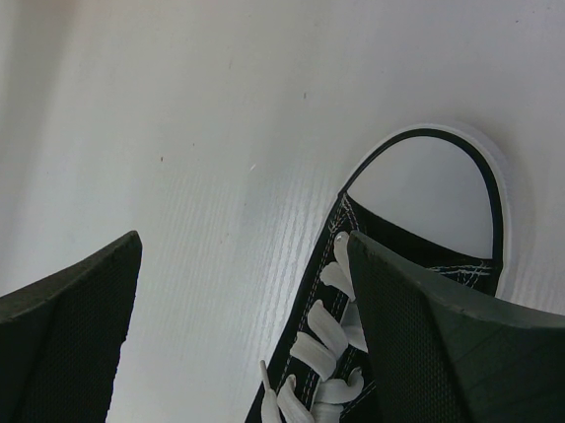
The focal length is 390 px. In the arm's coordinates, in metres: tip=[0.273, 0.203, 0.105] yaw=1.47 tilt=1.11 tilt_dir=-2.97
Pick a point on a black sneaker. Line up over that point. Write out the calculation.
Black sneaker: at (425, 193)
Where the gripper would land: (317, 245)
Gap right in the picture ≈ 0.063 m
Gap up in the picture ≈ 0.020 m
Picture right, in the arm's axes = (cos(yaw), sin(yaw)) = (cos(1.47), sin(1.47)) = (0.101, 0.995)
Picture up, in the arm's axes = (-sin(yaw), cos(yaw)) = (-0.995, 0.101)
Move = gap right × picture right + gap up × picture up = 0.063 × (0.101, 0.995) + 0.020 × (-0.995, 0.101) = (-0.014, 0.065) m
New position = tip + move = (0.273, 0.203) + (-0.014, 0.065) = (0.259, 0.268) m
Distance to move = √((-0.014)² + 0.065²) = 0.066 m
Lined up to begin with (within 0.02 m)? 0.066 ≥ 0.02, so no
